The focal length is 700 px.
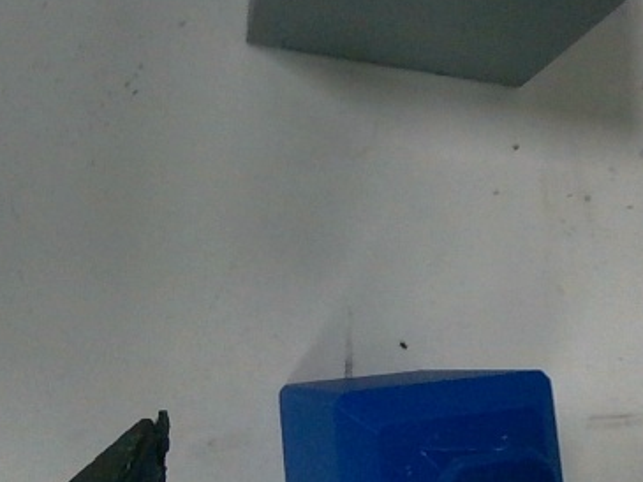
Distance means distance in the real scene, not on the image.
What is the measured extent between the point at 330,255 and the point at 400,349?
34 mm

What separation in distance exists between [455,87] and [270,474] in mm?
129

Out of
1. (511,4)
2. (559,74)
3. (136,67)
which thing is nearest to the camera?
(511,4)

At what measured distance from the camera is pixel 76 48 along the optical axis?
195mm

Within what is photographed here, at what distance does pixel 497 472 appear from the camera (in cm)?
11.6

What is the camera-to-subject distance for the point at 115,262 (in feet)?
0.614

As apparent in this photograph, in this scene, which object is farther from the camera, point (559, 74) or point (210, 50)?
point (559, 74)

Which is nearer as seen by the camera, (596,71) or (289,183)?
(289,183)

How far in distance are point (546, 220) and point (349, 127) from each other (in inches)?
2.73

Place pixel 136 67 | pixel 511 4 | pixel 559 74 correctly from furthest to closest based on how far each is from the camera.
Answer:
1. pixel 559 74
2. pixel 136 67
3. pixel 511 4

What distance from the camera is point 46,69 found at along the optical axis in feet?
0.630

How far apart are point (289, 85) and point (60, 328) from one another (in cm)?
9.2

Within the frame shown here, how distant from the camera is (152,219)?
7.54 inches

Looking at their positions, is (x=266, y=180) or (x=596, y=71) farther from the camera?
(x=596, y=71)

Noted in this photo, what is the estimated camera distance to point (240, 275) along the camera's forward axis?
0.637ft

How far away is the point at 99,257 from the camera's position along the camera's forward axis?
18.7 cm

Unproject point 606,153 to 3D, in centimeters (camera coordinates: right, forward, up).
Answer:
(9.5, 22.9, 2.9)

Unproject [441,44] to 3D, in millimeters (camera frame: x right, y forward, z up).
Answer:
(34, 200, 56)

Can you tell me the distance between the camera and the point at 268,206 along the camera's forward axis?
20.0 centimetres

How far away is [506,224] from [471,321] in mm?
33

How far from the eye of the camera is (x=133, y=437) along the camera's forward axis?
0.308 feet

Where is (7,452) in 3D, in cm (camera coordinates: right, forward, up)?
(-7.6, 17.4, -5.2)

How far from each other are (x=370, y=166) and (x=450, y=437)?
0.104 metres
